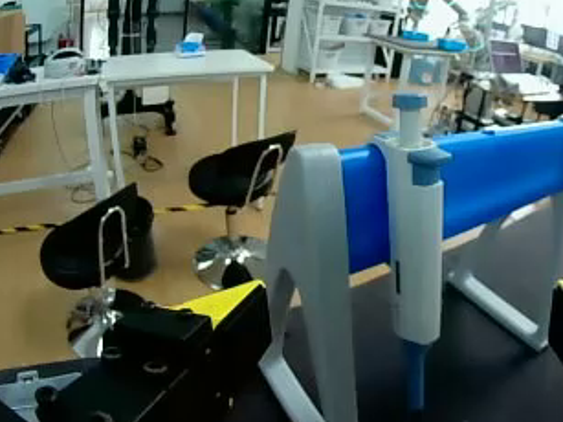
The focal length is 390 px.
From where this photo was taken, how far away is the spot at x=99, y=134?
161.7 centimetres
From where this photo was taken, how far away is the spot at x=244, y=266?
165.9 centimetres
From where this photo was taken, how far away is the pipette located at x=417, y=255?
19.6 centimetres
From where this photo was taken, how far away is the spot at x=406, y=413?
33.5 centimetres
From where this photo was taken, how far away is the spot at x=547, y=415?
30.0 centimetres
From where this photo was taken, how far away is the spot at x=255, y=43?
561.5 centimetres
